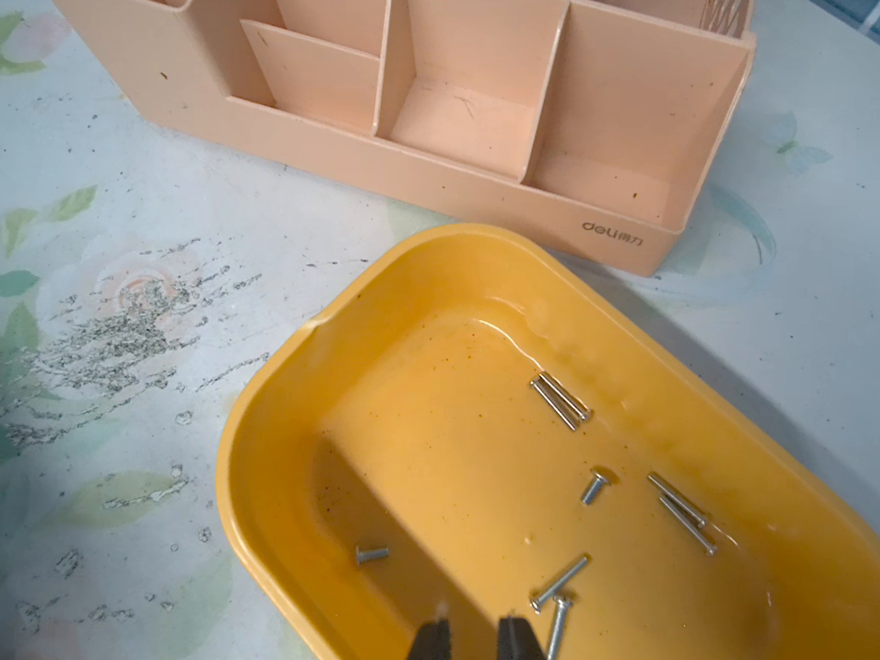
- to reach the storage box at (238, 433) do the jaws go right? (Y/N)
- N
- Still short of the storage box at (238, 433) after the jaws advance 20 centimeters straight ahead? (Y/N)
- N
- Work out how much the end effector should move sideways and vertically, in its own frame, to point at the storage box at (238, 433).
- 8.9 centimeters left and 2.5 centimeters down
